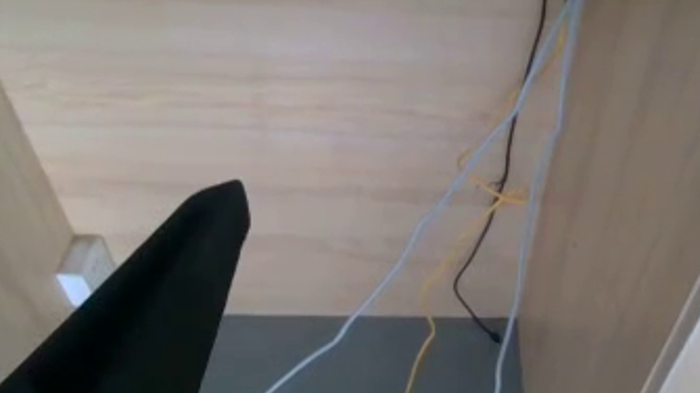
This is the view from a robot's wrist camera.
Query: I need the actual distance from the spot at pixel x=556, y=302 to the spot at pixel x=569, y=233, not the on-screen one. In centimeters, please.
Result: about 11.3 centimeters
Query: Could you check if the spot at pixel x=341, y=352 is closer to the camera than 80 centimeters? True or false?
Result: false
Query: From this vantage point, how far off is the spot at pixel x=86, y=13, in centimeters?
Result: about 93.0 centimeters
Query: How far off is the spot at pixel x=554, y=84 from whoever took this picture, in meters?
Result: about 0.893 meters
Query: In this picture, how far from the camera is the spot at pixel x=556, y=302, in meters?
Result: about 0.907 meters
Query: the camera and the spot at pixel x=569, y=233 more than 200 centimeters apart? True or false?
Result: false
